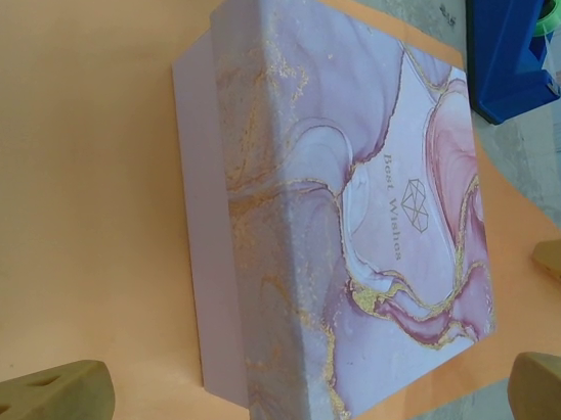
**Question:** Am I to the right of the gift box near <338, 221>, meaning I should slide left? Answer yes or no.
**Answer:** no

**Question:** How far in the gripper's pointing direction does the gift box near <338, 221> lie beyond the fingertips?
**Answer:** I'd say 60 mm.

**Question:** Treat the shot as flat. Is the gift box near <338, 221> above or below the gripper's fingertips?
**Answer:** In the shot, the gift box near <338, 221> is above the gripper's fingertips.

